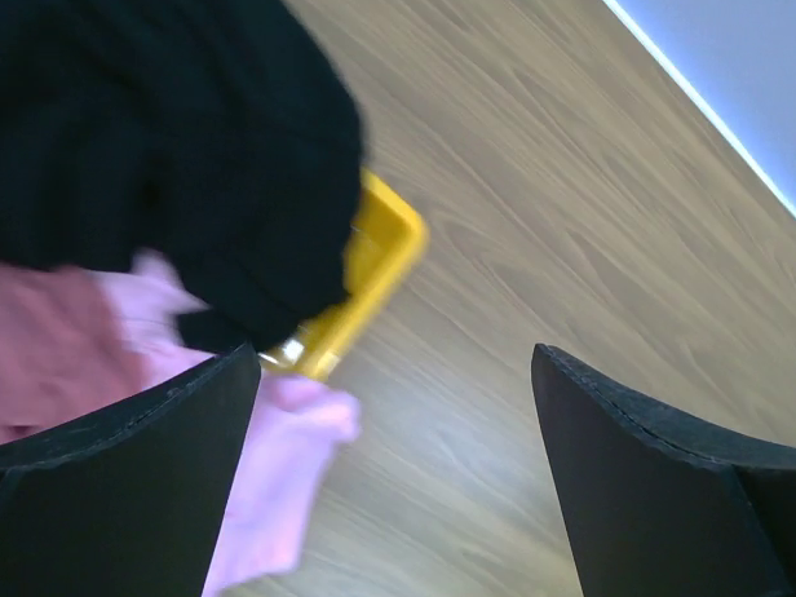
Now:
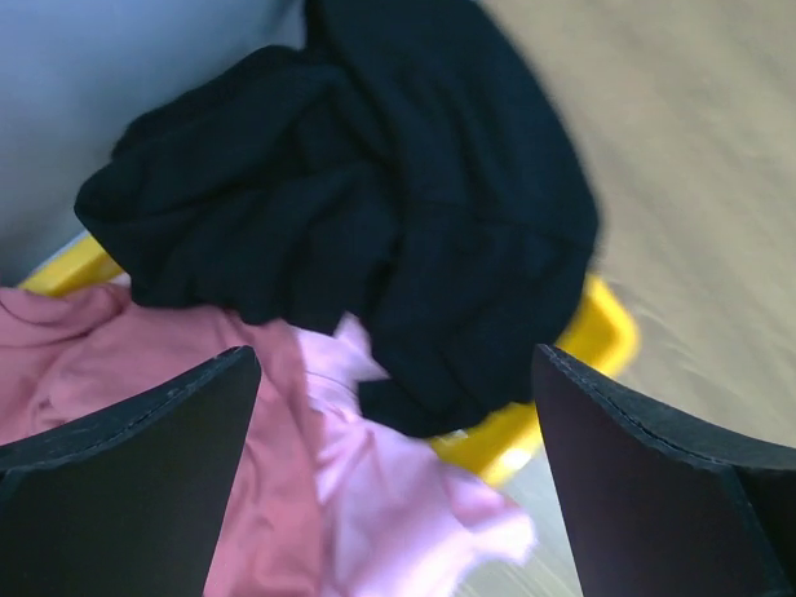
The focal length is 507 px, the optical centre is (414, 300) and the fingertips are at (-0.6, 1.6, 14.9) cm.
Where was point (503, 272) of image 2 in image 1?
[279, 177]
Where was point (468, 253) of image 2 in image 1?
[239, 164]
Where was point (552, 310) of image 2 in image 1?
[336, 211]
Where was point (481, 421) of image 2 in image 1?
[296, 330]
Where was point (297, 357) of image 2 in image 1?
[106, 303]
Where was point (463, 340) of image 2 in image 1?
[260, 251]
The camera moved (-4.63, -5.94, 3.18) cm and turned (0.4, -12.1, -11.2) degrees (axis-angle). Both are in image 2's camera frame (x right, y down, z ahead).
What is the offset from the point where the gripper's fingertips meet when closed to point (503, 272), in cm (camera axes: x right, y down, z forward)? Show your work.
In image 1: (279, 177)
Lens distortion: small
Without the rotation = (279, 177) rotated by (-0.4, 12.1, 11.2) degrees = (414, 171)
Disparity in y = 171 - 272 = -101 px
Pixels from centre = 171 - 300 = -129 px
Depth = (focal length * move down - pixels from centre * move ahead) / disparity = (507 * (-5.94) - (-129) * 3.18) / (-101) = (-3011.58 - (-410.22)) / (-101) = -2601.36 / (-101) = 25.8 cm
Right of the camera = (x - centre x) * depth / focal length = (503 - 414) * 25.8 / 507 = 4.5 cm
Down from the camera = (y - centre y) * depth / focal length = (272 - 300) * 25.8 / 507 = -1.4 cm
Offset = (right, down, depth) - fingertips = (4.5, -1.4, 25.8) - (-0.6, 1.6, 14.9) = (5.1, -3.0, 10.9) cm
Is that point where the fingertips would close? no
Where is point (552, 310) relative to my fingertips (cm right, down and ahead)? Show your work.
In image 1: (336, 211)
Lens distortion: small
Without the rotation = (336, 211) rotated by (-0.4, 12.1, 11.2) degrees = (461, 212)
Disparity in y = 212 - 310 = -98 px
Pixels from centre = 212 - 300 = -88 px
Depth = (focal length * move down - pixels from centre * move ahead) / disparity = (507 * (-5.94) - (-88) * 3.18) / (-98) = (-3011.58 - (-279.84)) / (-98) = -2731.74 / (-98) = 27.9 cm
Right of the camera = (x - centre x) * depth / focal length = (552 - 414) * 27.9 / 507 = 7.6 cm
Down from the camera = (y - centre y) * depth / focal length = (310 - 300) * 27.9 / 507 = 0.6 cm
Offset = (right, down, depth) - fingertips = (7.6, 0.6, 27.9) - (-0.6, 1.6, 14.9) = (8.2, -1.0, 13.0) cm
Is that point where the fingertips would close? no
